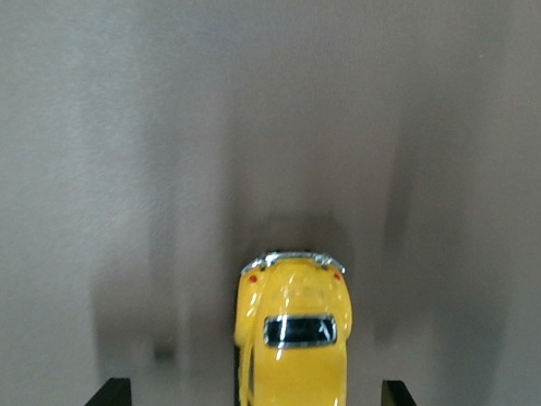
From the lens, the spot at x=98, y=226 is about 0.159 meters away.
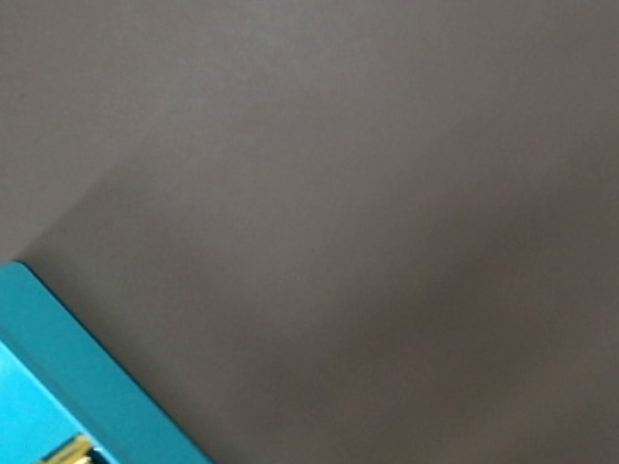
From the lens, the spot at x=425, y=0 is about 0.449 meters away.
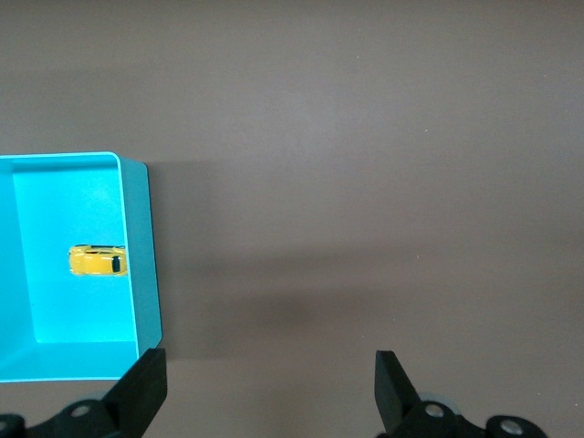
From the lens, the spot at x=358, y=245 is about 0.569 meters away.
